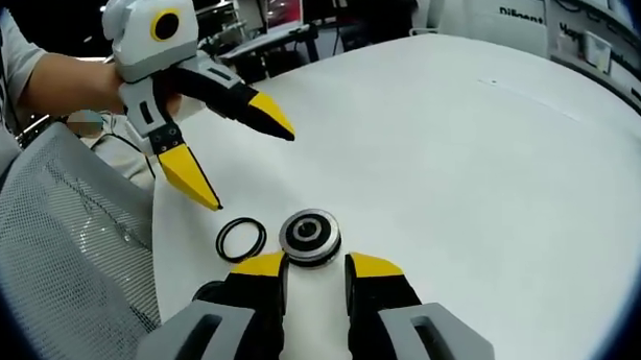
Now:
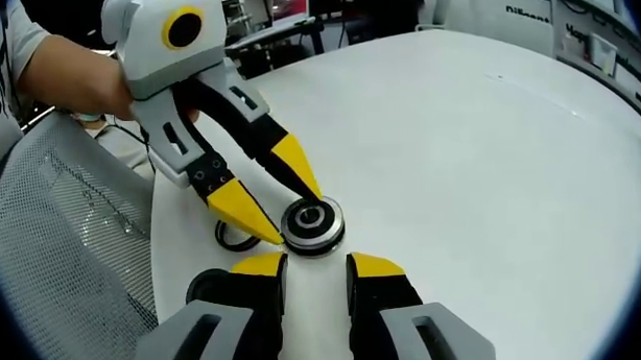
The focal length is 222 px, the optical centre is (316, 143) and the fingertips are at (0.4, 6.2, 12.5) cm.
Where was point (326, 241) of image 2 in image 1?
[323, 253]
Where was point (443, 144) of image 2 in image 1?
[436, 151]
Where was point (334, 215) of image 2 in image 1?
[330, 228]
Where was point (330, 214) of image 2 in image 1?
[326, 227]
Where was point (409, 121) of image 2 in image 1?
[404, 130]
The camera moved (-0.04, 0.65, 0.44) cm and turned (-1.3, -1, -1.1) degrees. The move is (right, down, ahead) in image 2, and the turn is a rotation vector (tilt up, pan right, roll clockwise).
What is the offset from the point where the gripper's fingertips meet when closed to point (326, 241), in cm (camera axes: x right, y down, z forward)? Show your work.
In image 1: (323, 253)
Lens distortion: small
Corrected for the turn = (323, 253) rotated by (1.3, 1, 1.1) degrees = (325, 247)
Disparity in y = 247 − 241 = 6 px, too small to triangulate
Depth ≈ 12.5 cm
Right of the camera ≈ 0.6 cm
Down from the camera ≈ 5.9 cm
Offset = (right, down, depth) − fingertips = (0.6, 5.9, 12.5) − (0.4, 6.2, 12.5) = (0.2, -0.3, 0.0) cm
Would the fingertips close on that exact spot? yes
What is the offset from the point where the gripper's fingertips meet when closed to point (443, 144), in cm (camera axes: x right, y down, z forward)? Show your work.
In image 1: (436, 151)
Lens distortion: too large to triangulate
Depth ≈ 19.5 cm
Right of the camera ≈ 12.6 cm
Down from the camera ≈ 0.1 cm
Offset = (right, down, depth) − fingertips = (12.6, 0.1, 19.5) − (0.4, 6.2, 12.5) = (12.2, -6.1, 7.0) cm
Would the fingertips close on that exact spot? no
